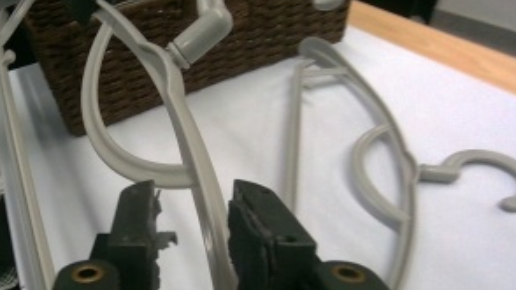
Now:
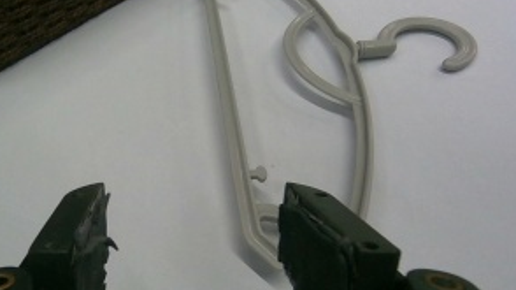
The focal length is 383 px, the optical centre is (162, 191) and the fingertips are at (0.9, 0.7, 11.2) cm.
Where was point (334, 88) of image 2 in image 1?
[388, 204]
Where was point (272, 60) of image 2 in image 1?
[339, 164]
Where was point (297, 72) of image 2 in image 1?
[359, 181]
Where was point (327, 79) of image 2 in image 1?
[384, 194]
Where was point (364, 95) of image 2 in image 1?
[414, 216]
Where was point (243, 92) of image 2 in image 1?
[306, 187]
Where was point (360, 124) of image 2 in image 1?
[404, 241]
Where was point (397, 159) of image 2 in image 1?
[432, 281]
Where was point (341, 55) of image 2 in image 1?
[403, 172]
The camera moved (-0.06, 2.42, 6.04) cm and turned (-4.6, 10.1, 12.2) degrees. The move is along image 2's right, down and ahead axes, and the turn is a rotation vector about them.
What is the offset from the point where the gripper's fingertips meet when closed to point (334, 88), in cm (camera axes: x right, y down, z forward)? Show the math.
In image 1: (388, 204)
Lens distortion: small
Without the rotation = (388, 204) rotated by (4.6, -10.1, -12.2) degrees = (301, 136)
Parallax in y = 136 - 88 = 48 px
Pixels from centre = 136 - 191 = -55 px
Depth = (focal length * move down - pixels from centre * move ahead) / parallax = (383 * 2.42 - (-55) * 6.04) / 48 = (926.86 - (-332.2)) / 48 = 1259.06 / 48 = 26.2 cm
Right of the camera = (x - centre x) * depth / focal length = (334 - 162) * 26.2 / 383 = 11.8 cm
Down from the camera = (y - centre y) * depth / focal length = (88 - 191) * 26.2 / 383 = -7.0 cm
From the fingertips = (right, down, depth) - fingertips = (11.8, -7.0, 26.2) - (0.9, 0.7, 11.2) = (10.9, -7.7, 15.0) cm
Between the fingers? no
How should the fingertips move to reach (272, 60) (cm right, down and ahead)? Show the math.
In image 1: (339, 164)
Lens distortion: small
Without the rotation = (339, 164) rotated by (4.6, -10.1, -12.2) degrees = (252, 107)
Parallax in y = 107 - 60 = 47 px
Pixels from centre = 107 - 191 = -84 px
Depth = (focal length * move down - pixels from centre * move ahead) / parallax = (383 * 2.42 - (-84) * 6.04) / 47 = (926.86 - (-507.36)) / 47 = 1434.22 / 47 = 30.5 cm
Right of the camera = (x - centre x) * depth / focal length = (272 - 162) * 30.5 / 383 = 8.8 cm
Down from the camera = (y - centre y) * depth / focal length = (60 - 191) * 30.5 / 383 = -10.4 cm
From the fingertips = (right, down, depth) - fingertips = (8.8, -10.4, 30.5) - (0.9, 0.7, 11.2) = (7.9, -11.1, 19.3) cm
Between the fingers? no
